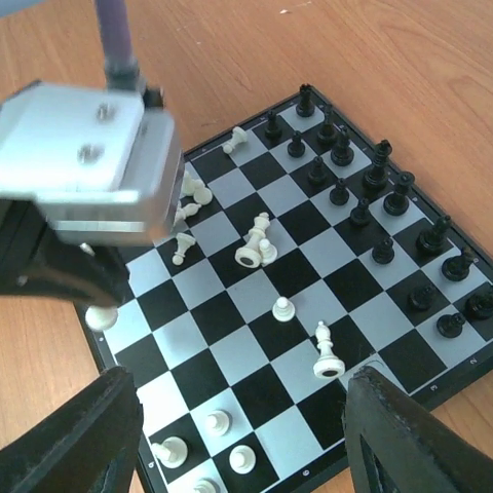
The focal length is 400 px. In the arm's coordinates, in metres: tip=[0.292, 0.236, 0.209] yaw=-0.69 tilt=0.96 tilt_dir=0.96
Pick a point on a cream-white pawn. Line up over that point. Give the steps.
Cream-white pawn: at (239, 136)
Where the gripper would land: (274, 438)
Offset right in the picture ≈ -0.023 m
Offset up in the picture ≈ 0.243 m
Picture right, in the arm's axes = (cos(yaw), sin(yaw)) = (cos(-0.69), sin(-0.69)) = (0.771, -0.637)
Picture up, in the arm's axes = (-sin(yaw), cos(yaw)) = (0.637, 0.771)
Move = offset right * picture right + offset up * picture up = -0.023 * (0.771, -0.637) + 0.243 * (0.637, 0.771) = (0.137, 0.202) m
New position = tip + move = (0.292, 0.236) + (0.137, 0.202) = (0.429, 0.438) m
Length of the move = sqrt(0.137^2 + 0.202^2) = 0.244 m
Lined up before moving (within 0.02 m)? 0.244 >= 0.02, so no
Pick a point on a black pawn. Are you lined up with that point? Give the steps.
Black pawn: at (340, 195)
Where the gripper would land: (274, 438)
Offset right in the picture ≈ 0.058 m
Offset up in the picture ≈ 0.173 m
Picture right, in the arm's axes = (cos(yaw), sin(yaw)) = (cos(-0.69), sin(-0.69)) = (0.771, -0.637)
Picture up, in the arm's axes = (-sin(yaw), cos(yaw)) = (0.637, 0.771)
Move = offset right * picture right + offset up * picture up = 0.058 * (0.771, -0.637) + 0.173 * (0.637, 0.771) = (0.155, 0.096) m
New position = tip + move = (0.292, 0.236) + (0.155, 0.096) = (0.447, 0.332) m
Length of the move = sqrt(0.155^2 + 0.096^2) = 0.182 m
Lined up (within 0.02 m)? 0.182 >= 0.02, so no
